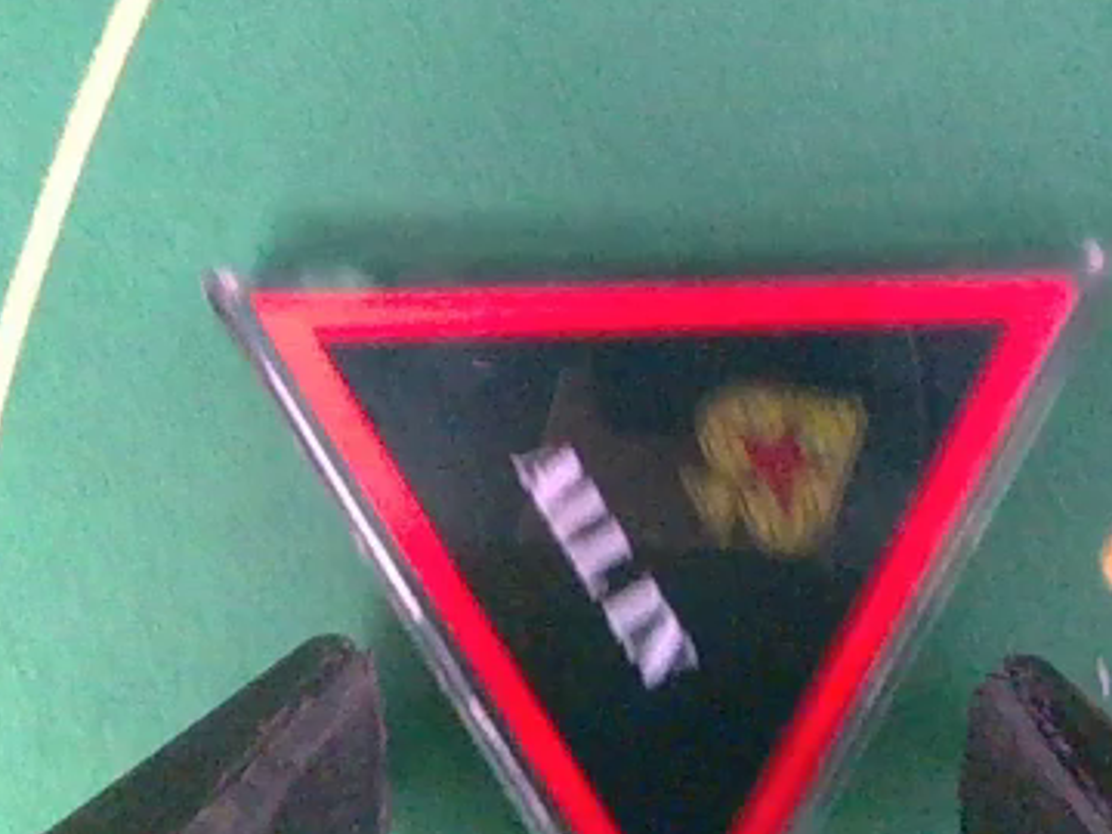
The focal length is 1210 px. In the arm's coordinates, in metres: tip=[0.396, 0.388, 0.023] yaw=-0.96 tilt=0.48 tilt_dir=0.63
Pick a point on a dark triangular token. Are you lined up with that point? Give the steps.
Dark triangular token: at (656, 535)
Spot straight below the gripper: (685, 714)
Offset right in the image ≈ -0.002 m
Offset up in the image ≈ 0.015 m
Image right, in the arm's axes = (cos(yaw), sin(yaw)) = (cos(-0.96), sin(-0.96)) = (0.574, -0.819)
Image up, in the arm's axes = (-sin(yaw), cos(yaw)) = (0.819, 0.574)
Move = offset right * image right + offset up * image up = -0.002 * (0.574, -0.819) + 0.015 * (0.819, 0.574) = (0.011, 0.010) m
Goal = tip + move = (0.396, 0.388) + (0.011, 0.010) = (0.407, 0.398) m
Distance to move = sqrt(0.011^2 + 0.010^2) = 0.015 m
Lined up (within 0.02 m)? 0.015 < 0.02, so yes
